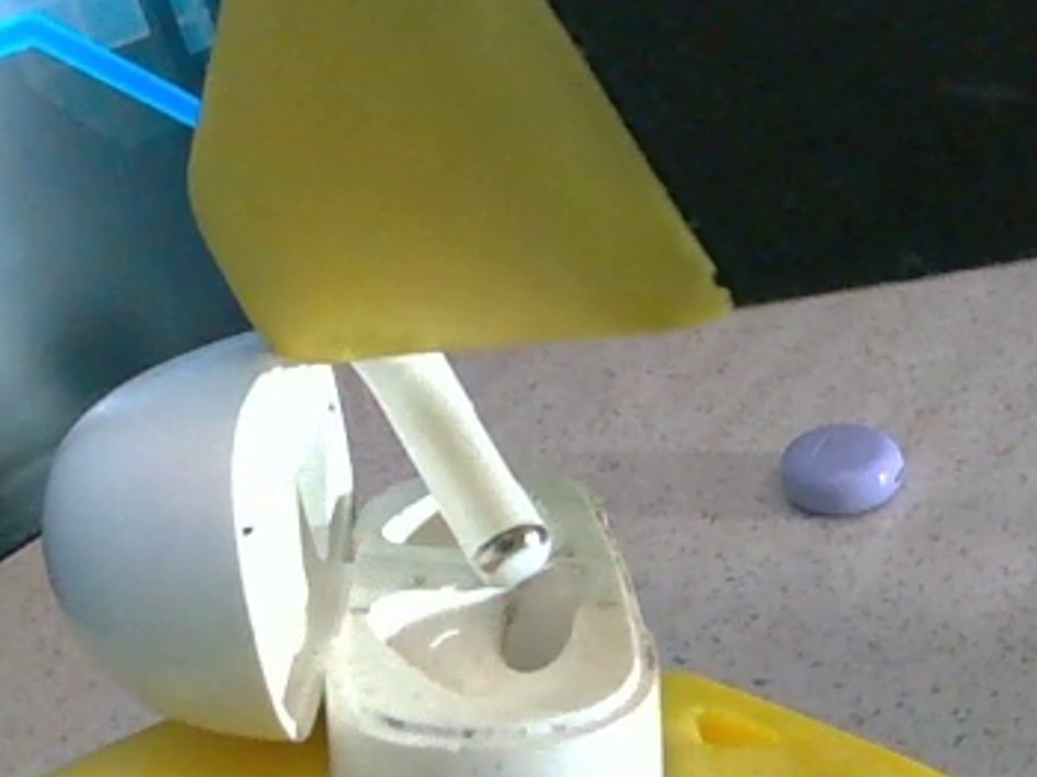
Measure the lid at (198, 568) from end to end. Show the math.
Actual size ~ 2.4 cm
Edge pixels: (198, 351), (198, 725)
Apparent size = 725 - 351 = 374 px
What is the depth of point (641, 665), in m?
0.067
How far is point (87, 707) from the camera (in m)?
0.489
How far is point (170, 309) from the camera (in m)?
0.695
